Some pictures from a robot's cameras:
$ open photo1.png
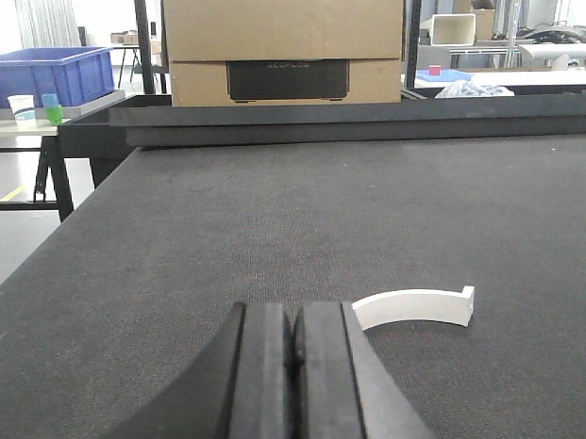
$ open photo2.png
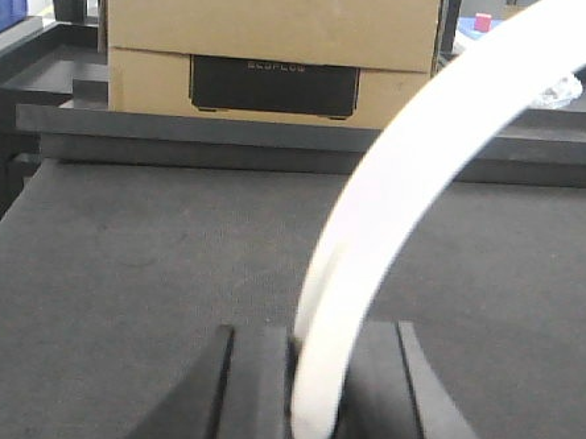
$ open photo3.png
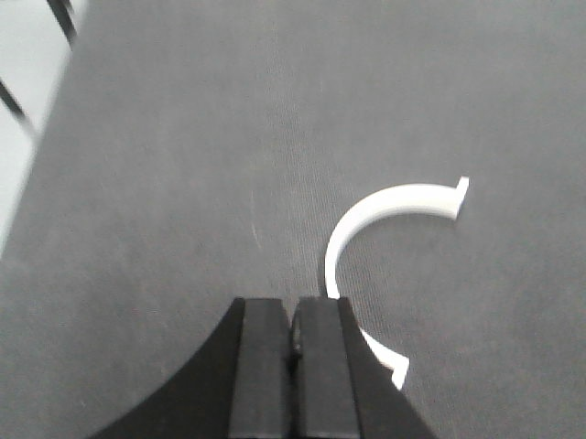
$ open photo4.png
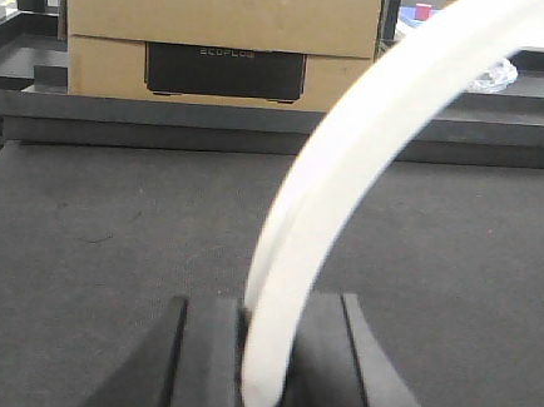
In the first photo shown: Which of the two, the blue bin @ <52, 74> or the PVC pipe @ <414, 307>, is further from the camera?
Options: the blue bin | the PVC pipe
the blue bin
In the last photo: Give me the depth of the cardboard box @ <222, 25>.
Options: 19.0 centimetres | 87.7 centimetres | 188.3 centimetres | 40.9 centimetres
87.7 centimetres
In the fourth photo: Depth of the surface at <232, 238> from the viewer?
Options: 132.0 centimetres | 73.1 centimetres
73.1 centimetres
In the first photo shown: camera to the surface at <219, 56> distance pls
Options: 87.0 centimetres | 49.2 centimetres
87.0 centimetres
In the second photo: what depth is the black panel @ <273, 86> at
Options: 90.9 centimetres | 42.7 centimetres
90.9 centimetres
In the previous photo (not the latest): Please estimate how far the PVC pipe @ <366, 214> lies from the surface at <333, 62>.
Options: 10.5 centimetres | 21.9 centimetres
21.9 centimetres
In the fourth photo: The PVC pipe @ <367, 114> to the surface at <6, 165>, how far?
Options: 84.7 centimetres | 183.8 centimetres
84.7 centimetres
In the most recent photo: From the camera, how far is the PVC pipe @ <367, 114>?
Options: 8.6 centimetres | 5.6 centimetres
8.6 centimetres
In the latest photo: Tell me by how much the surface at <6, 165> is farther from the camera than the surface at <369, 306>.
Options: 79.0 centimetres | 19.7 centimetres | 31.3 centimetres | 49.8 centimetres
19.7 centimetres
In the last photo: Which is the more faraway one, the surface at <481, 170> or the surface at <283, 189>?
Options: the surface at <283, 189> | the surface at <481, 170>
the surface at <481, 170>
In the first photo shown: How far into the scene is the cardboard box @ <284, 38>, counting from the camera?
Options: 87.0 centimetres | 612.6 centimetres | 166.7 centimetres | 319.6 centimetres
87.0 centimetres
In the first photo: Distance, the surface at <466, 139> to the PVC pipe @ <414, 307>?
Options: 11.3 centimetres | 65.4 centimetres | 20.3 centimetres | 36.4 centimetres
65.4 centimetres
